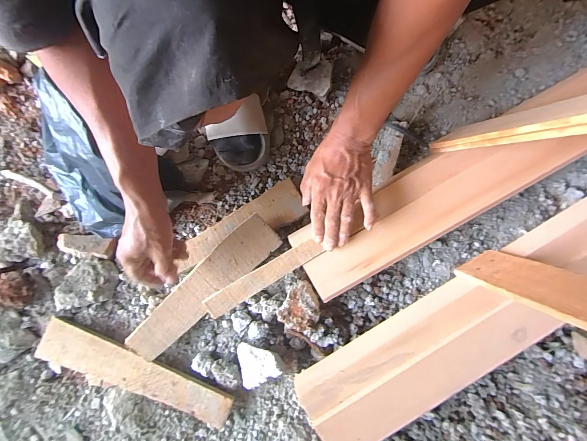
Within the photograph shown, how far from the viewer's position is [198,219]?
522mm

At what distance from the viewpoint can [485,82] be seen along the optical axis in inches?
21.53

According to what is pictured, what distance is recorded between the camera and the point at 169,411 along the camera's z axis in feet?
1.504

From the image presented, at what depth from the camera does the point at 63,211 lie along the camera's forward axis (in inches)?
19.48

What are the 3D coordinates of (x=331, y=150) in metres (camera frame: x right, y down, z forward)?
(0.048, -0.089, 0.369)

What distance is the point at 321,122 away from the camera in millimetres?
566

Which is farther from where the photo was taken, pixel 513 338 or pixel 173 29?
pixel 513 338

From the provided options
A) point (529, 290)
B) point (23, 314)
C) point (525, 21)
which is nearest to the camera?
point (529, 290)

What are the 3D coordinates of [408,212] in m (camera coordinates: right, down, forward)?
(0.166, -0.011, 0.417)

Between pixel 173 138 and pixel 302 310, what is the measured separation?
1.022 ft

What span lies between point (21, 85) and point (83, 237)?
1.170 feet

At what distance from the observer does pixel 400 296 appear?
471mm

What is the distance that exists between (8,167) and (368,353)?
687 millimetres

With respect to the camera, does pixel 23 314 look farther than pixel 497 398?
Yes

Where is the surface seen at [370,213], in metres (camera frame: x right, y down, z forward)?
(0.101, -0.009, 0.380)

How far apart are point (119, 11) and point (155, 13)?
0.94 inches

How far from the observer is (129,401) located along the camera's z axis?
0.452 m

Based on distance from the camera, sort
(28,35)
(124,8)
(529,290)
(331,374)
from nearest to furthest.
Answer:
1. (124,8)
2. (28,35)
3. (529,290)
4. (331,374)

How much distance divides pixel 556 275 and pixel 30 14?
537 mm

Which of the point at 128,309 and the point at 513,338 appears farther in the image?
the point at 128,309

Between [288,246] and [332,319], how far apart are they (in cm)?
14.0

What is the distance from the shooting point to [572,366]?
0.428 m

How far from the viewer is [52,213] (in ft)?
1.663
